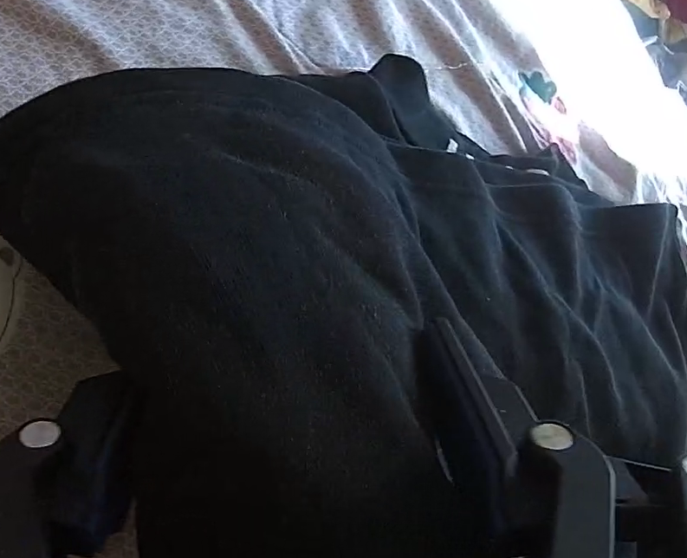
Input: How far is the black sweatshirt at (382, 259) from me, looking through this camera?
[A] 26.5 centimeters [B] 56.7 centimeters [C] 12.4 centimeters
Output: C
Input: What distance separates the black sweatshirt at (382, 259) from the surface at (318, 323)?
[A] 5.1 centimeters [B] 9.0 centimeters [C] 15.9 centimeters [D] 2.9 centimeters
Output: D
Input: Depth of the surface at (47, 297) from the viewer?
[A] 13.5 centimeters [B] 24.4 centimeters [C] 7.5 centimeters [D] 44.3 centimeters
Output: A
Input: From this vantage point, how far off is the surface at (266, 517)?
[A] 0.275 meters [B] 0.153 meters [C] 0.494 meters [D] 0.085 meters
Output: D
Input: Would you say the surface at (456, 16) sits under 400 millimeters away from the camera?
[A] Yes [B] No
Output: A
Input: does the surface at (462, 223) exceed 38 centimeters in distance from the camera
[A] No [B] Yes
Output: A
